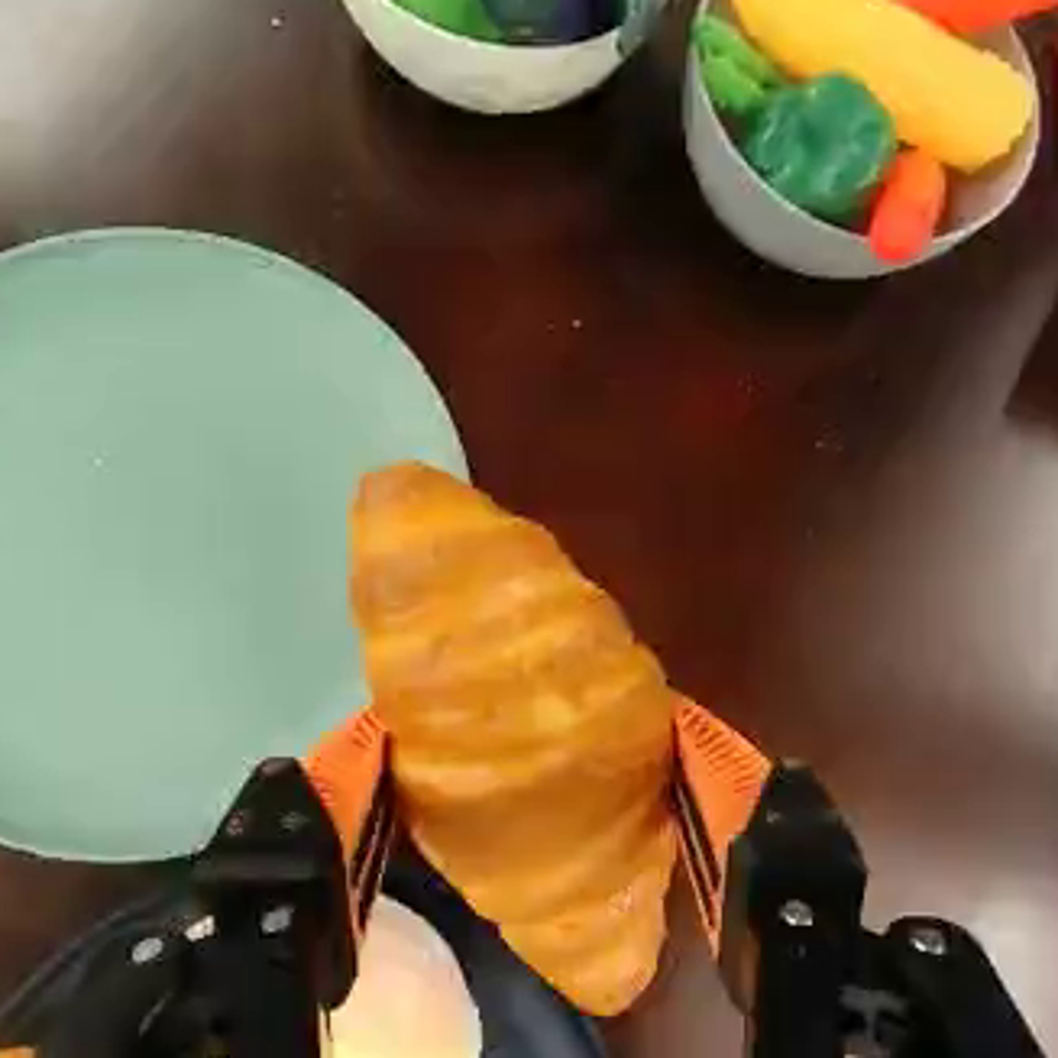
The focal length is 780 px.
the bare green plate at (82, 541) is the destination; in depth from the camera, the croissant goes farther
Horizontally in the image, the bare green plate at (82, 541) is, relative to the croissant, to the left.
Toward the bare green plate at (82, 541), the croissant must move in the image in this vertical direction: up.
